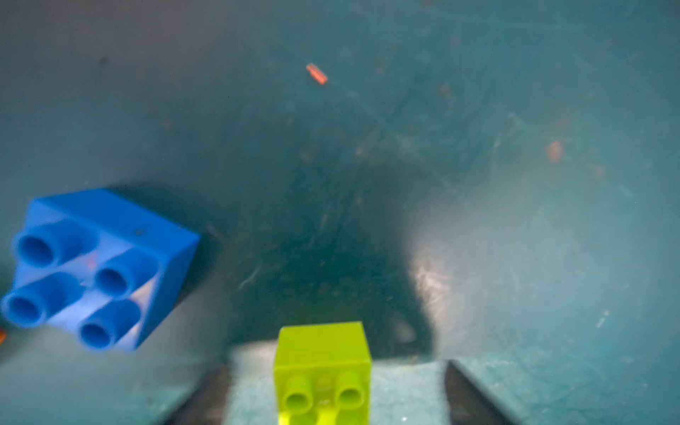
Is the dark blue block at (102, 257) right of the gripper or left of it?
left
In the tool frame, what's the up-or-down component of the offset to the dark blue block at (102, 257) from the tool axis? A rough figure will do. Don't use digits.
fifty-two millimetres up
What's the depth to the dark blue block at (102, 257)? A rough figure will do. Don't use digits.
sixty-four millimetres
